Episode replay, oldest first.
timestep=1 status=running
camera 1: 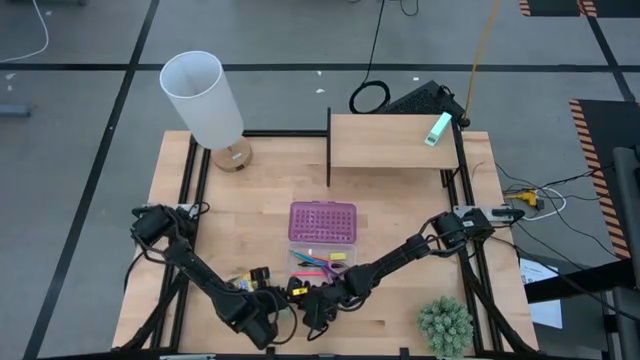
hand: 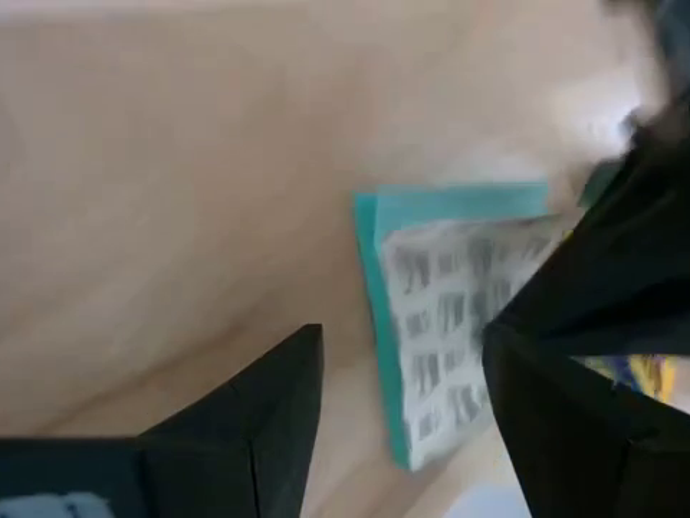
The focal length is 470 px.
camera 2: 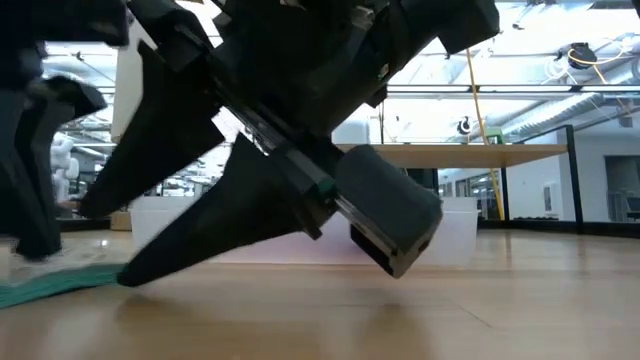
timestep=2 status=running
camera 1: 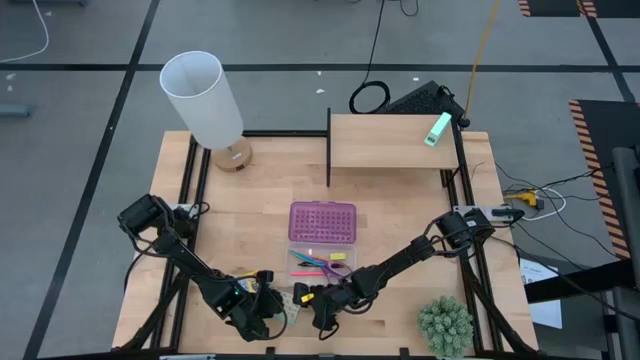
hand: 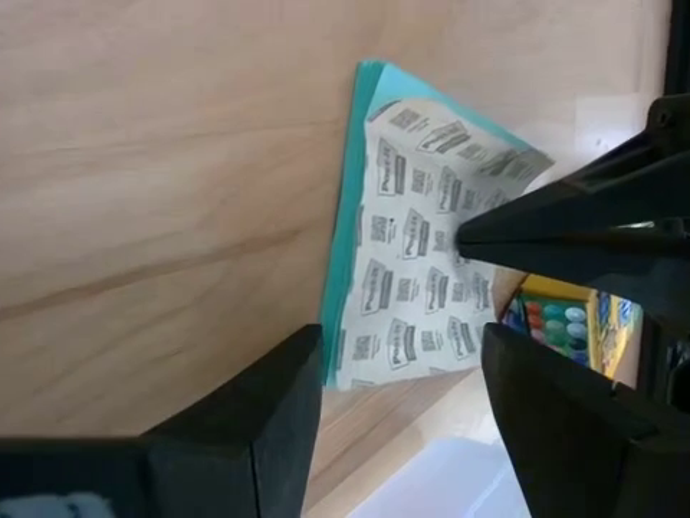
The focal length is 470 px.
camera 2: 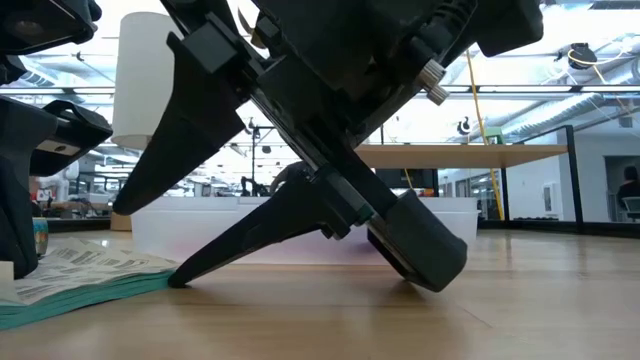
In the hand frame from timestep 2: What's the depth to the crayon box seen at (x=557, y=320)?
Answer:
7.2 inches
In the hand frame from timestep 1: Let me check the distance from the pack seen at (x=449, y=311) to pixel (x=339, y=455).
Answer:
2.3 inches
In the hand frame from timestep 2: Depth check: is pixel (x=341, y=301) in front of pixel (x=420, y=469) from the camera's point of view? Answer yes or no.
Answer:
yes
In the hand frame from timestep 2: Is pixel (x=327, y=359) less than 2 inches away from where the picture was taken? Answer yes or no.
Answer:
no
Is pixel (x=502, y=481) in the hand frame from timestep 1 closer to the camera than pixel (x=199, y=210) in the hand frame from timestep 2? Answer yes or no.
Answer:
no
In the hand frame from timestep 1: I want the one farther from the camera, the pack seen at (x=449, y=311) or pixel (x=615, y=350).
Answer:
the pack seen at (x=449, y=311)
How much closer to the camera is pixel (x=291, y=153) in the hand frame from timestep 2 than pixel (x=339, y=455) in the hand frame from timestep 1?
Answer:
1.0 inches
